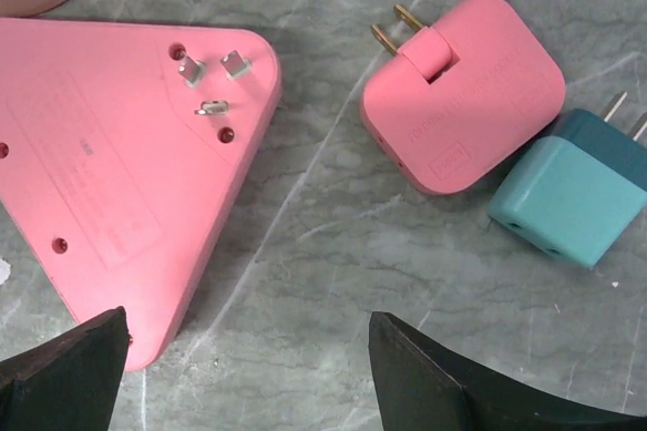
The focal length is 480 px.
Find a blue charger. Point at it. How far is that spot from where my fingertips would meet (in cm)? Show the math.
Where the fingertips would meet: pixel (248, 322), depth ≈ 14.9 cm
Blue charger: pixel (585, 177), depth ≈ 16.9 cm
Forward = object depth - fingertip depth = 16.9 - 14.9 = 2.0 cm
Right of the fingertips ≈ 11.9 cm
Down from the fingertips ≈ -4.8 cm
Total distance = sqrt(forward^2 + right^2 + down^2) = sqrt(2.0^2 + 11.9^2 + (-4.8)^2) = 13.0 cm
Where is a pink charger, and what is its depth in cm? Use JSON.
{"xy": [462, 98], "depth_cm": 17.9}
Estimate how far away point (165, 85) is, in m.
0.17
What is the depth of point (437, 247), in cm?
20.2
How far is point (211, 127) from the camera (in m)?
0.17
